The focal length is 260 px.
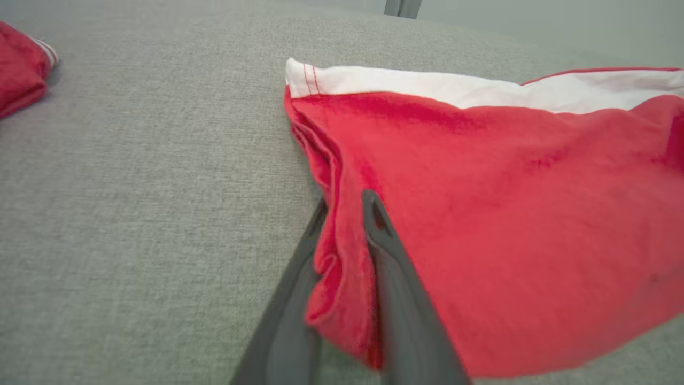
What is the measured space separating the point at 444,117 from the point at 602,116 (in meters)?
0.11

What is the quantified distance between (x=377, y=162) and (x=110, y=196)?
126mm

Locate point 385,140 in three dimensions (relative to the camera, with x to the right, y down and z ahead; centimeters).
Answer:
(2.4, -2.4, 14.4)

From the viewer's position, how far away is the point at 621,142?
160mm

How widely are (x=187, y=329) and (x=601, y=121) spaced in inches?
10.03

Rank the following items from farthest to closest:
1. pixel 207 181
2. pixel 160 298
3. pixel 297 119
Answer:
pixel 297 119, pixel 207 181, pixel 160 298

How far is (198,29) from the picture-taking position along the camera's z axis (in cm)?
20.6

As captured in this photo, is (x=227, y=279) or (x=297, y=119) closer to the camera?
(x=227, y=279)

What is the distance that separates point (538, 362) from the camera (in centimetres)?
9.2

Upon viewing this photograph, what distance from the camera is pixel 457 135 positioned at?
6.02 inches

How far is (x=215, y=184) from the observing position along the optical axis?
123 millimetres

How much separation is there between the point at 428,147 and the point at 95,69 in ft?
0.72

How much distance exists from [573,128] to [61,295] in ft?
0.90

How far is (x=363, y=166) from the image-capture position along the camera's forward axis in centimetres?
12.8

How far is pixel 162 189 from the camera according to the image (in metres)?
0.12

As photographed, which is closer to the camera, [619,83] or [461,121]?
[461,121]

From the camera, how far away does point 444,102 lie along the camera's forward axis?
0.518 feet

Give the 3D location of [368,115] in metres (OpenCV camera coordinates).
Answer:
(0.016, -0.040, 0.153)

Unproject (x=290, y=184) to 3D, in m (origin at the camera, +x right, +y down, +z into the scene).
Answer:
(-0.025, 0.000, 0.128)

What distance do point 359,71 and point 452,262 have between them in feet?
0.40

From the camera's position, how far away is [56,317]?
8.7 cm

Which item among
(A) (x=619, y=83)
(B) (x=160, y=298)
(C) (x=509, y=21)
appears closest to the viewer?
(B) (x=160, y=298)

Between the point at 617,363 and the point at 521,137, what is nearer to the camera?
the point at 617,363
